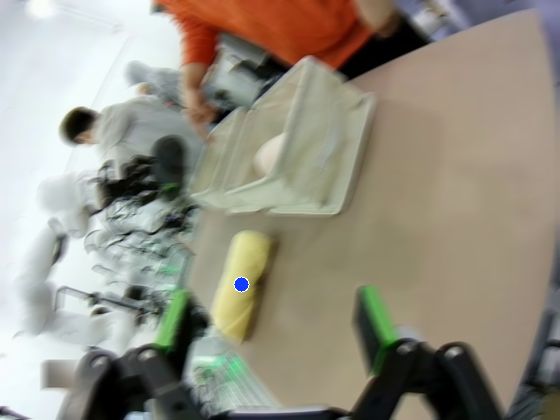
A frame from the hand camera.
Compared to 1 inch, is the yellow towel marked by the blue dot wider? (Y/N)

Y

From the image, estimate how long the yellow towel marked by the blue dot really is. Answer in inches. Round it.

8 inches

